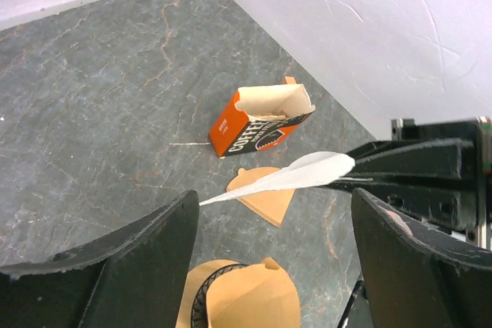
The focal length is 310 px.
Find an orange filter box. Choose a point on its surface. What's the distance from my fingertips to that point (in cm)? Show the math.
Where the fingertips would meet: at (273, 196), depth ≈ 14.9 cm
Orange filter box: at (242, 126), depth ≈ 45.7 cm
Forward = object depth - fingertip depth = 45.7 - 14.9 = 30.8 cm
Right of the fingertips ≈ -5.0 cm
Down from the fingertips ≈ -6.5 cm
Total distance = sqrt(forward^2 + right^2 + down^2) = sqrt(30.8^2 + (-5.0)^2 + (-6.5)^2) = 31.9 cm
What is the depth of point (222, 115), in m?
0.493
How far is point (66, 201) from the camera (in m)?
0.404
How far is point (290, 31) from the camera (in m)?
0.765
